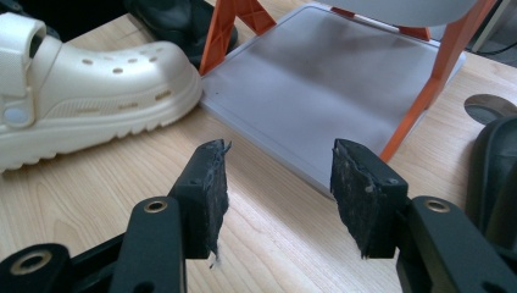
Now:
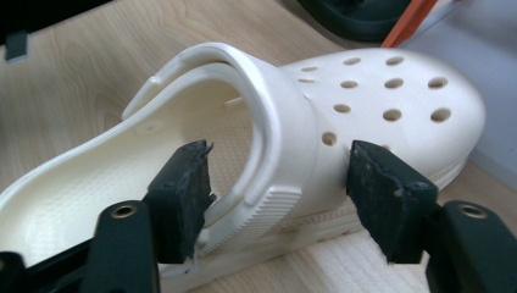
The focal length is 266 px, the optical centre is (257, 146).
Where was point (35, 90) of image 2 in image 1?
out of view
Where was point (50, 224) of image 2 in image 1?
out of view
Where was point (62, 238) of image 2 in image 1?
out of view
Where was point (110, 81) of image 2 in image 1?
hidden
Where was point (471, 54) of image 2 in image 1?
[255, 70]
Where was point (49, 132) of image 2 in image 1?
out of view
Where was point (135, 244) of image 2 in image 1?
on the gripper
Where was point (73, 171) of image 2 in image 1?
out of view
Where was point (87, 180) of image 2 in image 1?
out of view
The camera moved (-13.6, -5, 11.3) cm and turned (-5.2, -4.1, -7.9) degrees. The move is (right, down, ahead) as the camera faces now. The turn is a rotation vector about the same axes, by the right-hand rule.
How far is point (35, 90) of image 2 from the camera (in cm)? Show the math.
Match in image 1: out of view, so can't triangulate
Depth by eye ≈ 24.7 cm
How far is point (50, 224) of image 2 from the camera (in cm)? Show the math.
Match in image 1: out of view, so can't triangulate
Depth by eye ≈ 12.5 cm
